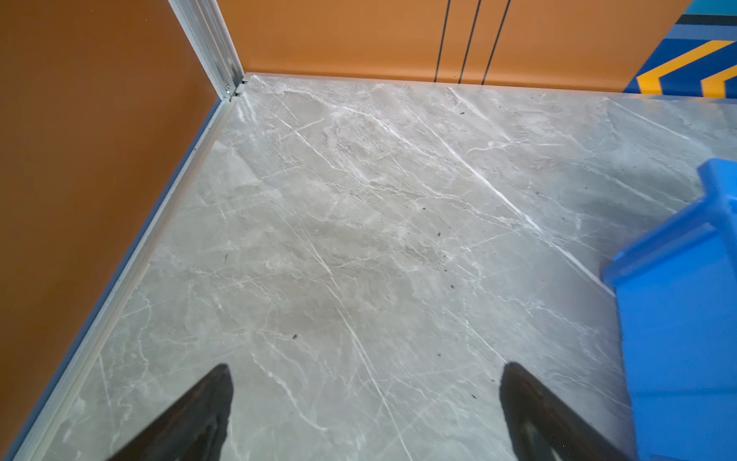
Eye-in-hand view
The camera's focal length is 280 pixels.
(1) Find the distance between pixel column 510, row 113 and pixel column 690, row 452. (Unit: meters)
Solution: Just about 0.332 m.
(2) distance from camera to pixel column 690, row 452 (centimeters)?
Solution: Depth: 15.9 cm.
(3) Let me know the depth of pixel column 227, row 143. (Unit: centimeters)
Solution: Close to 35.7 cm.
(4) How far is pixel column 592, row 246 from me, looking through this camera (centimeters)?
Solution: About 27.2 cm.
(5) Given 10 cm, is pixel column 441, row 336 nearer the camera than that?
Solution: No
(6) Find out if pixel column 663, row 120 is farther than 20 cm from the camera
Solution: Yes
